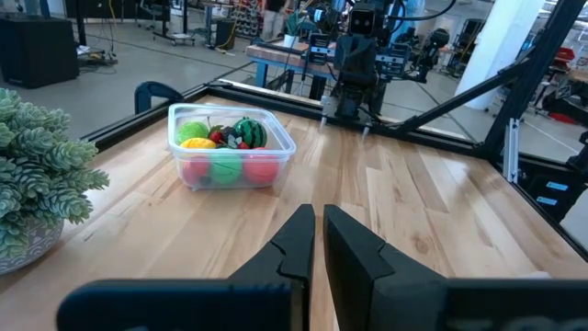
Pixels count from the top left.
Depth reading at the spot at pixel x=412, y=149?
It's roughly 69.3 cm from the lens.
What's the distance to the spot at pixel x=198, y=219 from the camera position?
Close to 34.9 cm.
Report the point-to-point distance between the spot at pixel x=198, y=219 and the spot at pixel x=102, y=21.
Straight line: 581.9 cm.
Could you figure out which of the spot at pixel x=175, y=65 and the spot at pixel x=412, y=175 is farther away?
The spot at pixel x=175, y=65 sits farther back.
How far is the spot at pixel x=418, y=175 from me, looking through this camera?
Roughly 57.4 cm.
Say how far the spot at pixel x=412, y=149 is from the spot at pixel x=175, y=65.
Around 435.5 cm.
Depth to the spot at pixel x=102, y=21, please.
Maybe 471.8 cm.
how far apart the spot at pixel x=418, y=175 and the spot at pixel x=412, y=175
They're about 1.3 cm apart.
